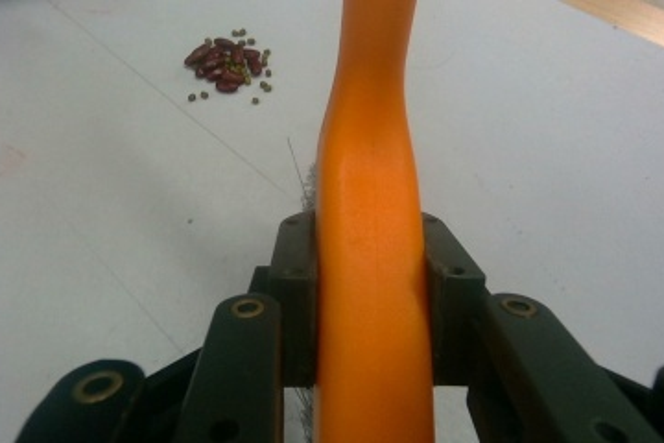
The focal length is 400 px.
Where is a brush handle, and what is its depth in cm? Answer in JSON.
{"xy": [367, 185], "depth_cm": 9.2}
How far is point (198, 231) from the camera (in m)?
0.209
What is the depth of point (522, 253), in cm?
21.1
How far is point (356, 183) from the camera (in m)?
0.092
